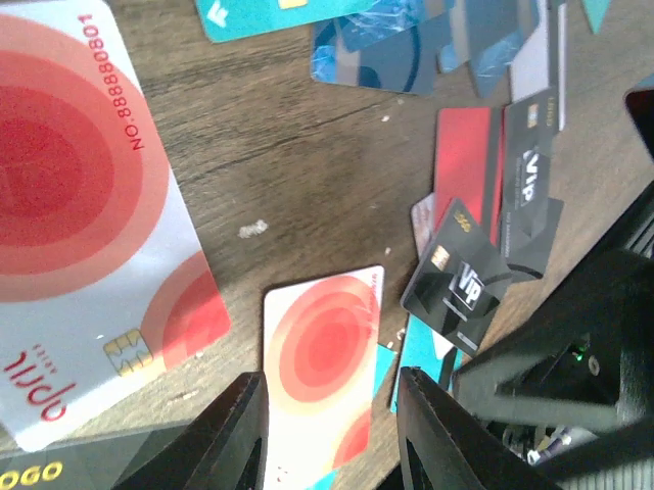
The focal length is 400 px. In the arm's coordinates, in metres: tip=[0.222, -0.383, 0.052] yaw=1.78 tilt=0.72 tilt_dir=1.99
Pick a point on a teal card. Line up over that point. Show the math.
Teal card: pixel (228, 19)
Where the gripper would land: (250, 333)
Offset right in the picture ≈ -0.002 m
Offset up in the picture ≈ 0.085 m
Picture right, in the arm's axes = (cos(yaw), sin(yaw)) = (cos(1.78), sin(1.78)) = (-0.208, 0.978)
Picture up, in the arm's axes = (-sin(yaw), cos(yaw)) = (-0.978, -0.208)
Move = offset right · picture right + offset up · picture up = -0.002 · (-0.208, 0.978) + 0.085 · (-0.978, -0.208) = (-0.083, -0.020) m
New position = tip + move = (0.222, -0.383) + (-0.083, -0.020) = (0.139, -0.403) m
Distance to move = √((-0.083)² + (-0.020)²) = 0.085 m
Lined up already (within 0.02 m)? 0.085 ≥ 0.02, so no
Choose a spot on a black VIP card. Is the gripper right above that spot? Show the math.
Black VIP card: pixel (457, 286)
Where the gripper would land: (250, 333)
Offset right in the picture ≈ 0.111 m
Offset up in the picture ≈ -0.014 m (as if seen from straight overhead; perspective puts the point's pixel above the landing spot)
Picture right, in the arm's axes = (cos(yaw), sin(yaw)) = (cos(1.78), sin(1.78)) = (-0.208, 0.978)
Picture up, in the arm's axes = (-sin(yaw), cos(yaw)) = (-0.978, -0.208)
Move = offset right · picture right + offset up · picture up = 0.111 · (-0.208, 0.978) + (-0.014) · (-0.978, -0.208) = (-0.009, 0.111) m
New position = tip + move = (0.222, -0.383) + (-0.009, 0.111) = (0.213, -0.272) m
Distance to move = √((-0.009)² + 0.111²) = 0.111 m
Lined up (within 0.02 m)? 0.111 ≥ 0.02, so no
